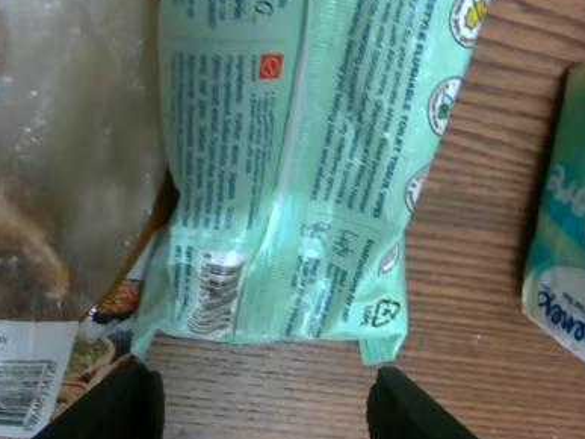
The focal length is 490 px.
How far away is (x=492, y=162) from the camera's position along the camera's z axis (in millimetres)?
145

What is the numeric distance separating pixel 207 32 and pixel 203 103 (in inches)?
0.58

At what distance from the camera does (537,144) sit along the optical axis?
0.145m

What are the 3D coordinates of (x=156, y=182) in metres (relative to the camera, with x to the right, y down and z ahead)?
(-0.034, -0.009, 0.121)

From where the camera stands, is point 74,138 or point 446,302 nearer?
point 74,138

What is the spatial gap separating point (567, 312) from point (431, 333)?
4.1cm

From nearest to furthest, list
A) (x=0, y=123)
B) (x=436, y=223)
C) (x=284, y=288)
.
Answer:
1. (x=0, y=123)
2. (x=284, y=288)
3. (x=436, y=223)

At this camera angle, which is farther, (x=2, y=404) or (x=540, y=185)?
(x=540, y=185)

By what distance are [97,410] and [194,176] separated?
0.058 meters

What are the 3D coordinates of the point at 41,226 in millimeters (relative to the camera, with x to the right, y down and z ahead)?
(-60, 2, 114)

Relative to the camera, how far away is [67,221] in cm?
11.7

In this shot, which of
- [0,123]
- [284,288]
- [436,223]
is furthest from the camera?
[436,223]

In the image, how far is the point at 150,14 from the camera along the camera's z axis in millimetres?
107

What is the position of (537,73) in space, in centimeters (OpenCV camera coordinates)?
(6.7, -4.0, 13.9)

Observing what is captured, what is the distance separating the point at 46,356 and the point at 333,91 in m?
0.095

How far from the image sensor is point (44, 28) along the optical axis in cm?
10.1

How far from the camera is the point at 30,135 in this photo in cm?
10.6

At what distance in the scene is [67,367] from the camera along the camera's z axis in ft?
0.408

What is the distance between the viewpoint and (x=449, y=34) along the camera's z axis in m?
0.105

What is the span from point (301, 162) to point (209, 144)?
2.1cm

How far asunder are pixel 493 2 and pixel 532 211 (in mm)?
61

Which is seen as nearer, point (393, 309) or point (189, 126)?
point (189, 126)

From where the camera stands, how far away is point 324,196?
0.378 feet
